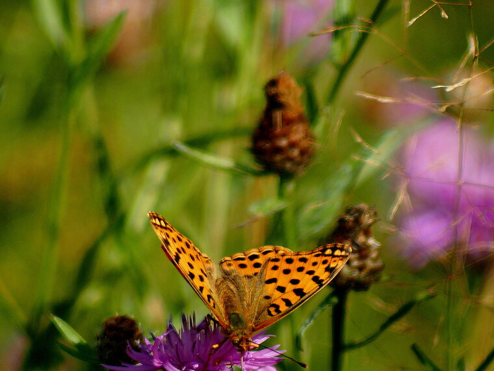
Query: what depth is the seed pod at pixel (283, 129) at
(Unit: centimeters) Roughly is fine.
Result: Around 24 centimeters.
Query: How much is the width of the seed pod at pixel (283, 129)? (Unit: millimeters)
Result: Around 13 millimeters across.
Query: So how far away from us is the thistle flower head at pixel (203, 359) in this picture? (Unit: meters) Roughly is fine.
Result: Roughly 0.21 meters from the viewpoint.
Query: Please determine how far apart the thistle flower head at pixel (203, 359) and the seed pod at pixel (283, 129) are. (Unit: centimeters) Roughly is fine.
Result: 6 centimeters or so.
